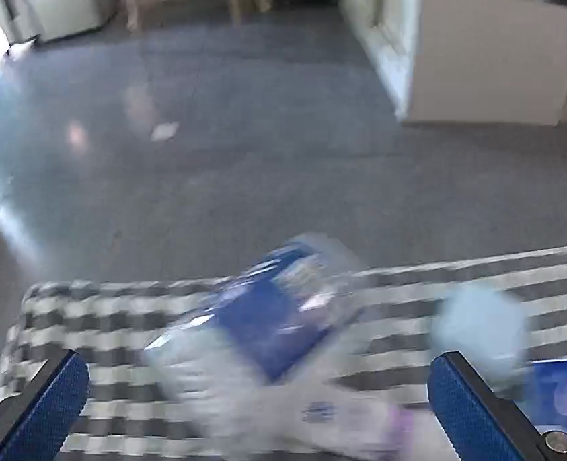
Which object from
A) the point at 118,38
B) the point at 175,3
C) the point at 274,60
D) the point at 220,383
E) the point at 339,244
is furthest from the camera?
the point at 175,3

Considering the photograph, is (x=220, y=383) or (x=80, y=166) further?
(x=80, y=166)

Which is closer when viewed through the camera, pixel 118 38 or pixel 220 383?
pixel 220 383

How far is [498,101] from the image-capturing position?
116.3 cm

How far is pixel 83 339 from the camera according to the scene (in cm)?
20.3

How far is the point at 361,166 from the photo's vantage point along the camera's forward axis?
1091 millimetres

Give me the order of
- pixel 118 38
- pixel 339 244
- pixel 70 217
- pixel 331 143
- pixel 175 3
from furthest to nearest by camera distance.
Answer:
pixel 175 3 → pixel 118 38 → pixel 331 143 → pixel 70 217 → pixel 339 244

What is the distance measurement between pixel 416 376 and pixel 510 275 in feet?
0.289

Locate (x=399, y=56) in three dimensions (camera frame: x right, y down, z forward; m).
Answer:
(0.375, -0.552, 1.202)

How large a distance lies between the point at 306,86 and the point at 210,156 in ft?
1.561

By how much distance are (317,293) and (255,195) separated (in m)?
0.887

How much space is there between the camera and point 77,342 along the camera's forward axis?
7.94 inches

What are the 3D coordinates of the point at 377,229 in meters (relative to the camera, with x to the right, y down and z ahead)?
(0.218, -0.003, 0.945)

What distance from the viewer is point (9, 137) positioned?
1.354m

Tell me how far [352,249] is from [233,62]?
101.9cm

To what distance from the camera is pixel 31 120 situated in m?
1.416

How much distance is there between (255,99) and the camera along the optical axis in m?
1.348

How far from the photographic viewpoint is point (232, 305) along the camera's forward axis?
0.157m

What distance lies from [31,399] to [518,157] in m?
1.319

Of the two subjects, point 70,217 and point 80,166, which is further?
point 80,166

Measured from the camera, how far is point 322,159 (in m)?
1.118

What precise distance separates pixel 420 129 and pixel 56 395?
1264 mm

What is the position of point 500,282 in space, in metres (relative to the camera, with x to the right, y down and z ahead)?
(0.127, 0.030, 0.218)
